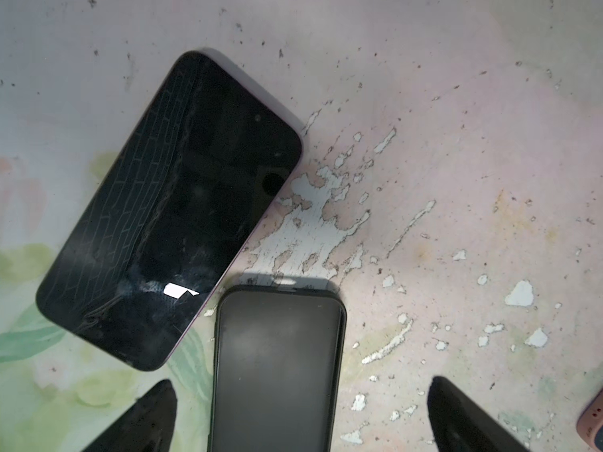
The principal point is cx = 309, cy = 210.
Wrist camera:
Q: Work out the vector from the gripper's fingertips to the bare phone, giving x, y, z in m along the camera axes x forward, y right, z up.
A: (0.040, -0.064, 0.062)
